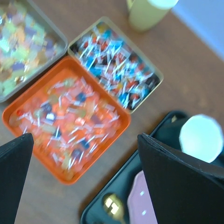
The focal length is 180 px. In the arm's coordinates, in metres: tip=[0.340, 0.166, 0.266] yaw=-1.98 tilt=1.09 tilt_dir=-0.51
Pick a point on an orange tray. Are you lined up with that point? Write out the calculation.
Orange tray: at (68, 117)
Spot straight below the gripper: (64, 147)
Error right in the picture: about 0.004 m
Error up in the picture: about 0.063 m
Picture right, in the arm's axes = (cos(yaw), sin(yaw)) = (cos(-1.98), sin(-1.98)) = (-0.398, -0.917)
Picture up, in the arm's axes = (-sin(yaw), cos(yaw)) = (0.917, -0.398)
Move = error right * picture right + error up * picture up = 0.004 * (-0.398, -0.917) + 0.063 * (0.917, -0.398) = (0.056, -0.029) m
Goal = tip + move = (0.340, 0.166) + (0.056, -0.029) = (0.396, 0.137) m
Distance to move = sqrt(0.056^2 + (-0.029)^2) = 0.063 m
Lined up (within 0.02 m)? 0.063 >= 0.02, so no
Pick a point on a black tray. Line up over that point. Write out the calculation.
Black tray: at (107, 185)
Spot straight below the gripper: (64, 147)
Error right in the picture: about 0.090 m
Error up in the picture: about -0.080 m
Picture right, in the arm's axes = (cos(yaw), sin(yaw)) = (cos(-1.98), sin(-1.98)) = (-0.398, -0.917)
Picture up, in the arm's axes = (-sin(yaw), cos(yaw)) = (0.917, -0.398)
Move = error right * picture right + error up * picture up = 0.090 * (-0.398, -0.917) + (-0.080) * (0.917, -0.398) = (-0.109, -0.051) m
Goal = tip + move = (0.340, 0.166) + (-0.109, -0.051) = (0.231, 0.115) m
Distance to move = sqrt((-0.109)^2 + (-0.051)^2) = 0.120 m
Lined up before moving (within 0.02 m)? 0.120 >= 0.02, so no
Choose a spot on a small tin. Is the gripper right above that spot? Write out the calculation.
Small tin: at (117, 63)
Spot straight below the gripper: (64, 147)
Error right in the picture: about 0.114 m
Error up in the picture: about 0.187 m
Picture right, in the arm's axes = (cos(yaw), sin(yaw)) = (cos(-1.98), sin(-1.98)) = (-0.398, -0.917)
Picture up, in the arm's axes = (-sin(yaw), cos(yaw)) = (0.917, -0.398)
Move = error right * picture right + error up * picture up = 0.114 * (-0.398, -0.917) + 0.187 * (0.917, -0.398) = (0.126, -0.179) m
Goal = tip + move = (0.340, 0.166) + (0.126, -0.179) = (0.466, -0.013) m
Distance to move = sqrt(0.126^2 + (-0.179)^2) = 0.219 m
Lined up (within 0.02 m)? 0.219 >= 0.02, so no
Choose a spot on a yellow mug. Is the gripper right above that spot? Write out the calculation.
Yellow mug: at (147, 11)
Spot straight below the gripper: (64, 147)
Error right in the picture: about 0.164 m
Error up in the picture: about 0.282 m
Picture right, in the arm's axes = (cos(yaw), sin(yaw)) = (cos(-1.98), sin(-1.98)) = (-0.398, -0.917)
Picture up, in the arm's axes = (-sin(yaw), cos(yaw)) = (0.917, -0.398)
Move = error right * picture right + error up * picture up = 0.164 * (-0.398, -0.917) + 0.282 * (0.917, -0.398) = (0.193, -0.263) m
Goal = tip + move = (0.340, 0.166) + (0.193, -0.263) = (0.533, -0.097) m
Distance to move = sqrt(0.193^2 + (-0.263)^2) = 0.326 m
Lined up (within 0.02 m)? 0.326 >= 0.02, so no
